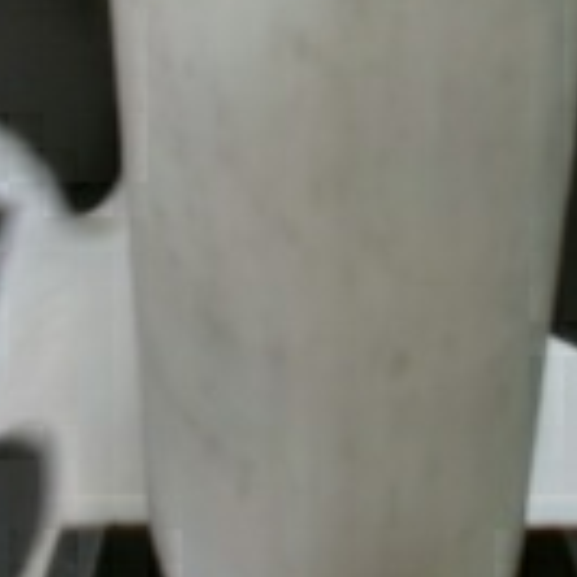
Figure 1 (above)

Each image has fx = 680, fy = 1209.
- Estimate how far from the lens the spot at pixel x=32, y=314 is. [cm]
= 12.8
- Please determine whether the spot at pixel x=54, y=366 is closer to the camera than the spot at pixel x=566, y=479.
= Yes
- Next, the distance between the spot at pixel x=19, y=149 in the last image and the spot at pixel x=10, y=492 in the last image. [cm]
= 5.7
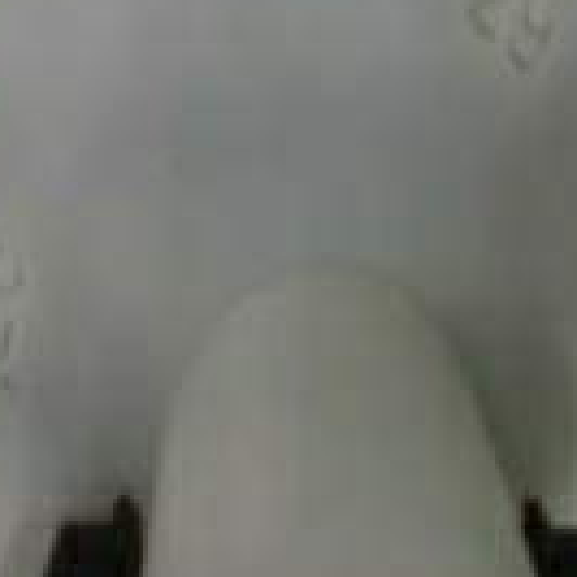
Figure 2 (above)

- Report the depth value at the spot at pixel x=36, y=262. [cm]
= 9.3
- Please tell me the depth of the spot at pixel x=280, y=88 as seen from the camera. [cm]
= 8.8
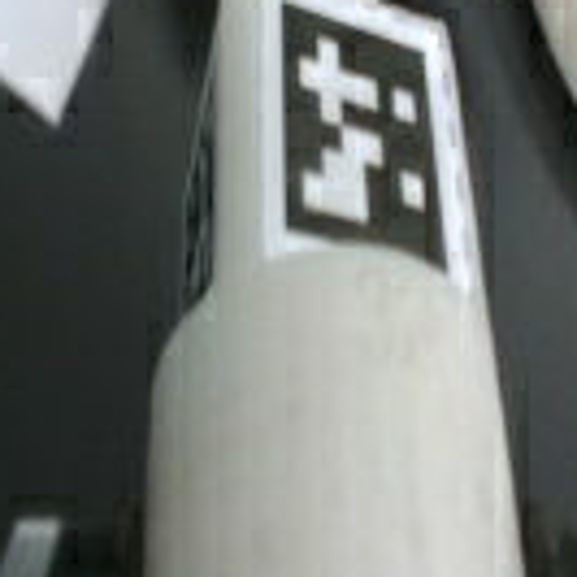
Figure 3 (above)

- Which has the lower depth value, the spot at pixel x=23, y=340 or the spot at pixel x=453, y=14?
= spot at pixel x=23, y=340
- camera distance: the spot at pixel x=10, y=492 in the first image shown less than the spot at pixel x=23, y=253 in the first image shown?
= No
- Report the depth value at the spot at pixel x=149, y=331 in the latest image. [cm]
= 17.8
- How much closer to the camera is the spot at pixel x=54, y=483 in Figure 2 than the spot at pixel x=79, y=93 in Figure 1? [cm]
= 6.9
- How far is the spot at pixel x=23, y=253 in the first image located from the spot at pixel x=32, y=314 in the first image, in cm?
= 0.7
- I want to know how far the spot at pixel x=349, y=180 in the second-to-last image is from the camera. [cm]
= 9.1
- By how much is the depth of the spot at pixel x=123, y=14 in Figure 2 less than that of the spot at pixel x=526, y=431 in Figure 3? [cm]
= 10.6
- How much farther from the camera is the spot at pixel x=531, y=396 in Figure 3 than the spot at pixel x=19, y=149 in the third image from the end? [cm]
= 3.4
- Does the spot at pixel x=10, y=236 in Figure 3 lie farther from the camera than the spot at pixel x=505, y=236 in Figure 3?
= No
